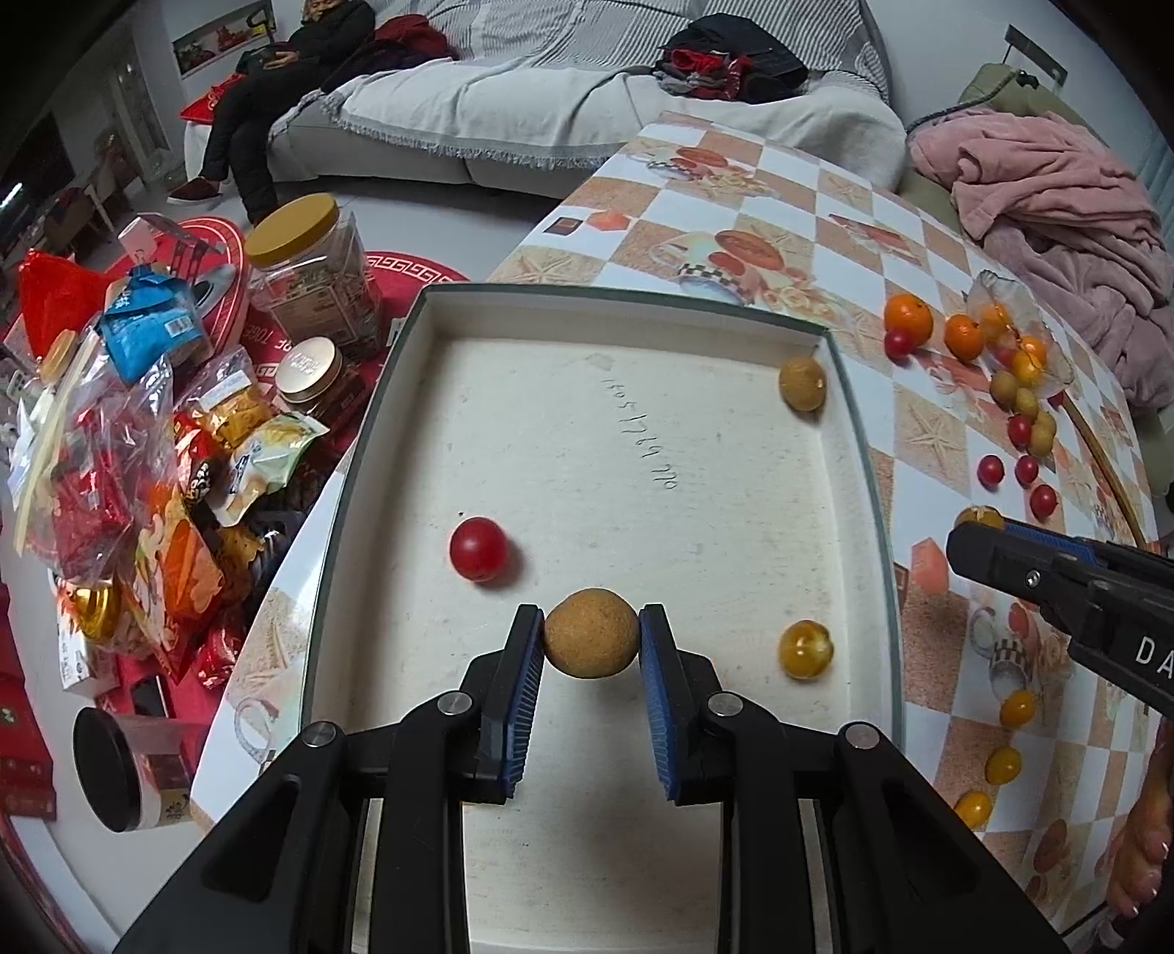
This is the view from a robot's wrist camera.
If you stuck a marker halfway between the yellow tomato seen at [806, 648] and the tan longan, which side of the marker would the tan longan be on, left or right?
Answer:
Left
Is the claim 'the yellow tomato seen at [806, 648] is not on the right side of the photo' correct?
Answer:
No
If the tan longan were picked up and set down right beside the red tomato seen at [478, 549], would it have moved mostly toward the camera or away from the camera?
Answer:
Away from the camera
